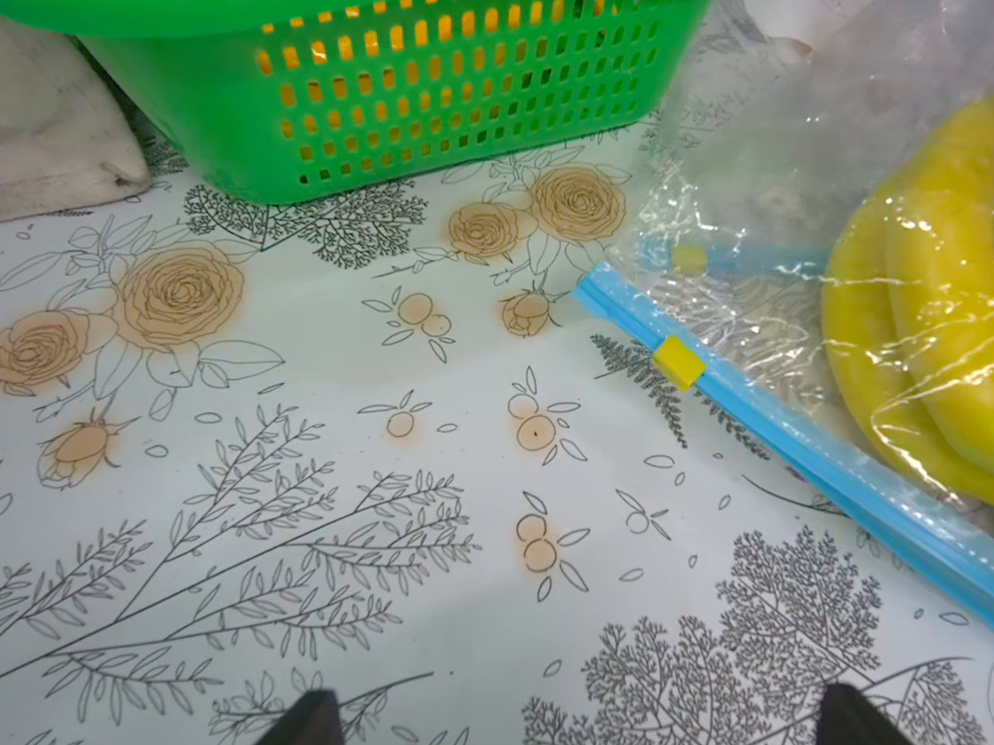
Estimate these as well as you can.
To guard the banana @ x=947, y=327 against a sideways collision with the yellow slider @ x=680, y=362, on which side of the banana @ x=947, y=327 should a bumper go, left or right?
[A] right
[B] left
B
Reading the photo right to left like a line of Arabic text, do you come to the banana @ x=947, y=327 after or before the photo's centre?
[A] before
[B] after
A
